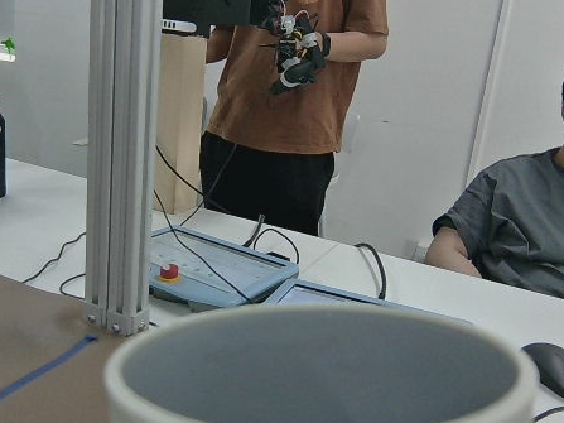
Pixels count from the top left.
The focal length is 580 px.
Q1. Who's farther from the camera here, the point at (539, 260) or the point at (119, 196)?
A1. The farther one is the point at (539, 260).

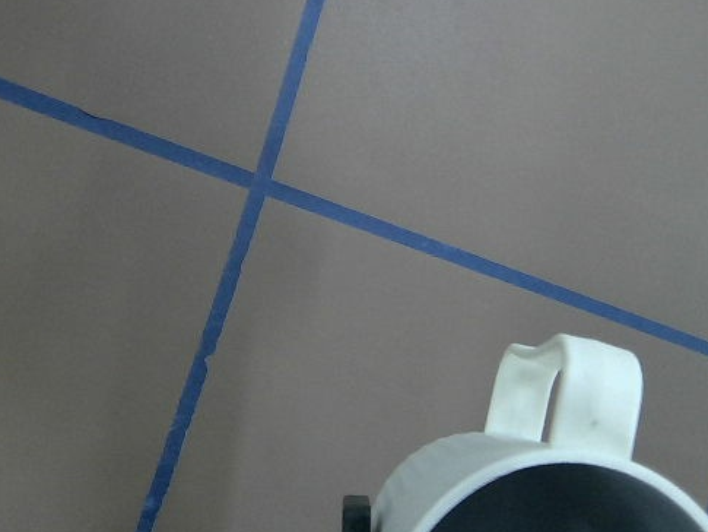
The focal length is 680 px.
Q2. Who's farther from the camera here, the point at (590, 443) or the point at (72, 417)?
A2. The farther one is the point at (72, 417).

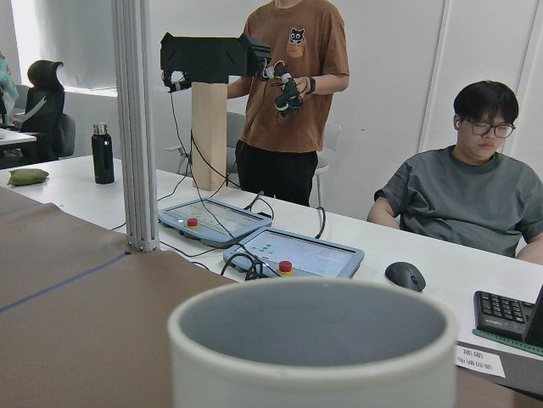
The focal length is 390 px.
Q3. Who's farther from the camera here, the point at (288, 139) or the point at (355, 96)?
A3. The farther one is the point at (355, 96).

